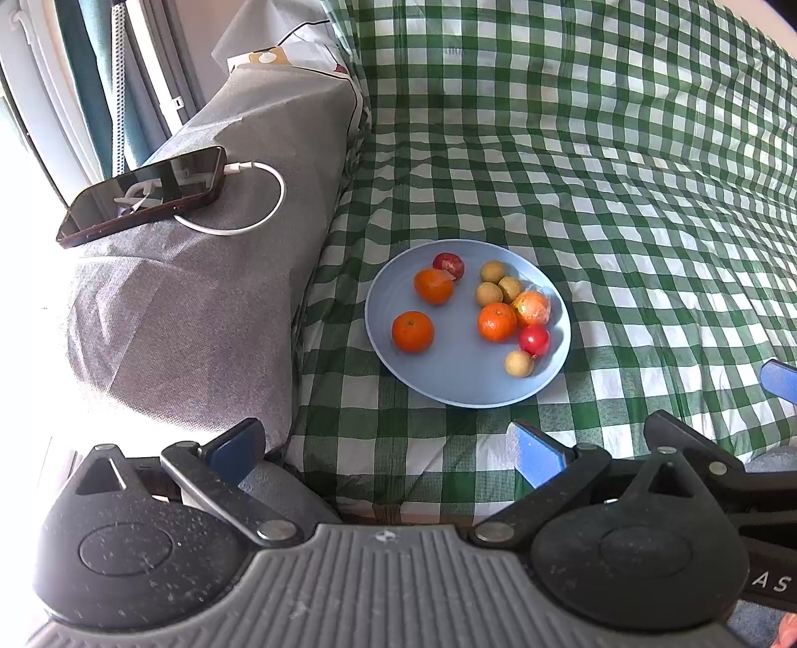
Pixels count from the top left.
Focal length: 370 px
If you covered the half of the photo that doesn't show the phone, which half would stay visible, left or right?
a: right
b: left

b: left

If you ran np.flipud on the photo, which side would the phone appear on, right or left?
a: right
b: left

b: left

